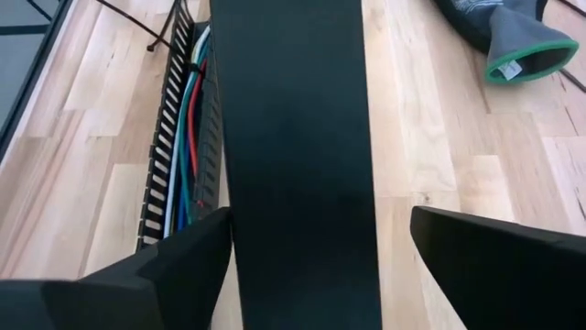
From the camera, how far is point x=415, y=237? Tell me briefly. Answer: Measured from the camera, point x=415, y=237 is 0.103 m away.
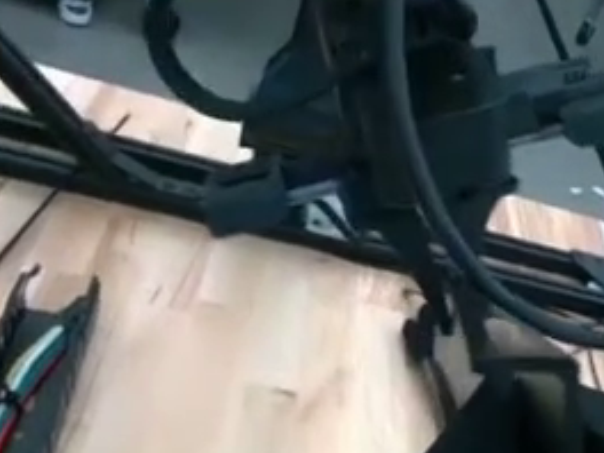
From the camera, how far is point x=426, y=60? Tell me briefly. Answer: Measured from the camera, point x=426, y=60 is 0.267 m away.
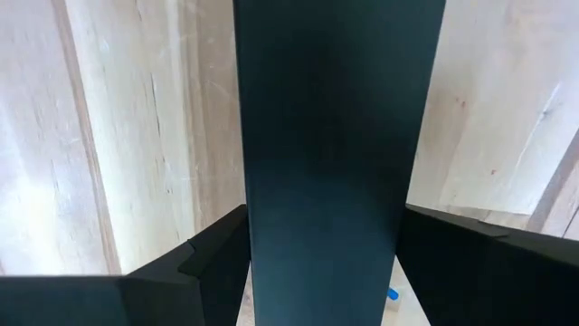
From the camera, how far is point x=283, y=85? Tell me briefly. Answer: Measured from the camera, point x=283, y=85 is 0.073 m away.
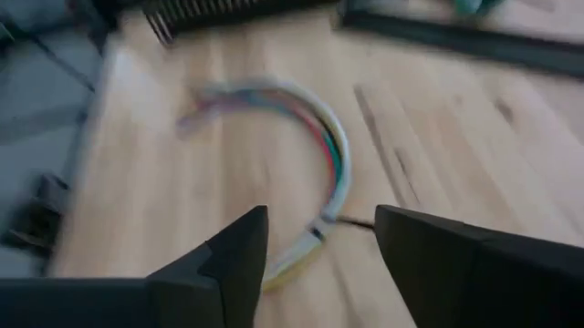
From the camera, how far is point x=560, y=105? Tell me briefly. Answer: Measured from the camera, point x=560, y=105 is 0.290 m away.
